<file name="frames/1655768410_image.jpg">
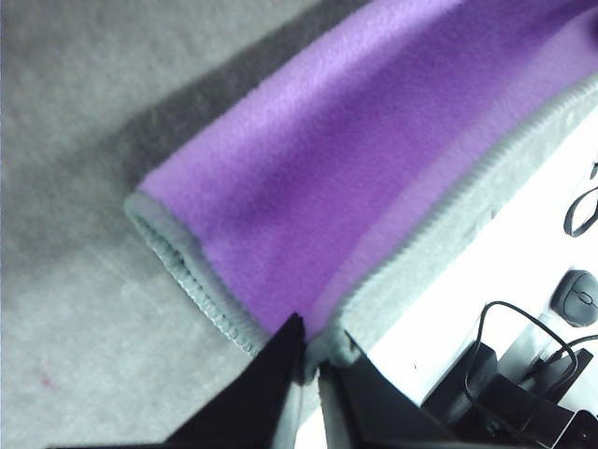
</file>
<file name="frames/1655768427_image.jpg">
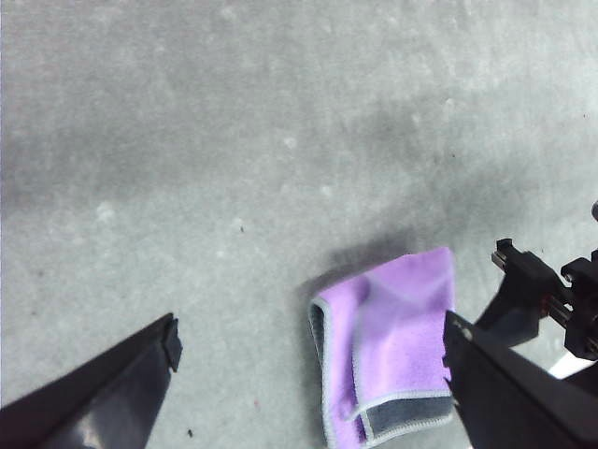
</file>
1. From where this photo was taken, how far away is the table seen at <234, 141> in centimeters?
27.6 centimetres or so.
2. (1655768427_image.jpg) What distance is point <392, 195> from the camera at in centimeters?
34.9 centimetres from the camera.
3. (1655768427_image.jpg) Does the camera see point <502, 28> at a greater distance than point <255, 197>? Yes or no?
yes
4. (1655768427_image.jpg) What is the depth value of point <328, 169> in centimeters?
I'd say 31.5 centimetres.
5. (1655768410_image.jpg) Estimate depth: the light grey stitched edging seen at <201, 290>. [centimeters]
Close to 15.5 centimetres.
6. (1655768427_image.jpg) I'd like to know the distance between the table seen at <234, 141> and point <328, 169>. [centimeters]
About 7.5 centimetres, straight-line.
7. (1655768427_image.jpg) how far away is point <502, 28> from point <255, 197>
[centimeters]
I'd say 33.1 centimetres.
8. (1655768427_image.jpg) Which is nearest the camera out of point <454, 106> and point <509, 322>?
Should be point <509, 322>.
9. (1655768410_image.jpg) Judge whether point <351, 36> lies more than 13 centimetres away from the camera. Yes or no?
yes
